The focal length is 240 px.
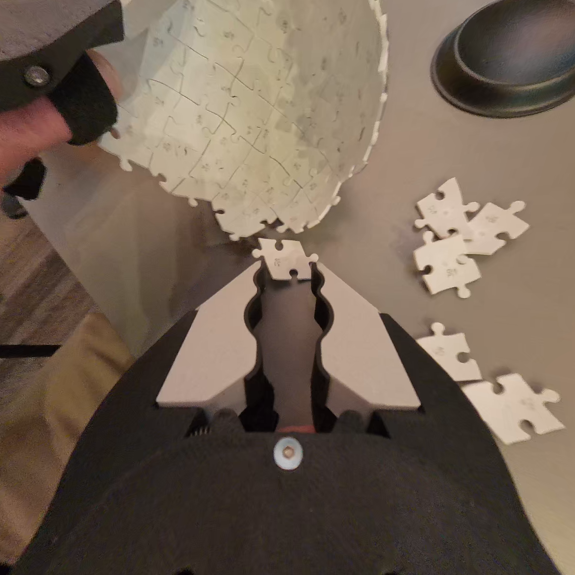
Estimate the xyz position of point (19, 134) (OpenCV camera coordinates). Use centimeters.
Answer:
(-9.1, -5.2, 8.2)

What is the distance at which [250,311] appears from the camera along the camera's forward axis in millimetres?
99

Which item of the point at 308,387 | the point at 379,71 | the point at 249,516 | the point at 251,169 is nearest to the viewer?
the point at 249,516

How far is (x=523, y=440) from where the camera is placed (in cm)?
11.4

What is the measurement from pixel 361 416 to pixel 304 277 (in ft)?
0.323

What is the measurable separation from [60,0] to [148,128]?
7.3cm

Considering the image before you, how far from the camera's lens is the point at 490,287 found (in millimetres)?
132

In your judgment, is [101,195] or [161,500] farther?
[101,195]

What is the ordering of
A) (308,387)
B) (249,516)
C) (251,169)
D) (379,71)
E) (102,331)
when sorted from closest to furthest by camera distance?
(249,516), (379,71), (308,387), (251,169), (102,331)

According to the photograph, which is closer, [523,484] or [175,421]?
[175,421]

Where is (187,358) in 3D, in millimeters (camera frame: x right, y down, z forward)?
(-31, 22, 74)

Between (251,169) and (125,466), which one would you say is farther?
(251,169)

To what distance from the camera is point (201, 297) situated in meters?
0.170

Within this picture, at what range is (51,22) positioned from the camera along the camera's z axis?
6.7 centimetres

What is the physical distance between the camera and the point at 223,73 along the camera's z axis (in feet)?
0.477

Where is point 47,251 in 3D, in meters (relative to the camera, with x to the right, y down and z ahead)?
(-1.199, -0.181, 1.207)

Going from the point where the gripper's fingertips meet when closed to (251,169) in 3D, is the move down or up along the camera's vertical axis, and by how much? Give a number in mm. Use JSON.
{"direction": "up", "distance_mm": 69}

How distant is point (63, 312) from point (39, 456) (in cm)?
125.7

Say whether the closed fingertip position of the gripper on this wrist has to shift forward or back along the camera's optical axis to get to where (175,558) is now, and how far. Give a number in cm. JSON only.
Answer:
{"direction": "back", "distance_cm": 11.5}

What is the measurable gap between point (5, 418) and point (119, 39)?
270mm

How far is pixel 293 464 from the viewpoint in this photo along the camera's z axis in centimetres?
5.1

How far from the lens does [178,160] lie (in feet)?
0.503

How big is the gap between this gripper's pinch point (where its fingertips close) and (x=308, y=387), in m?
0.075

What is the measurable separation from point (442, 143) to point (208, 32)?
153mm

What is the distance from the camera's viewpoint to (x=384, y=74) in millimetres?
95

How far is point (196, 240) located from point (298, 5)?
14.2cm

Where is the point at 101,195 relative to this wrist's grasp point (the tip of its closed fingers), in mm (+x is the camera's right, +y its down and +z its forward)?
(-166, -67, 63)
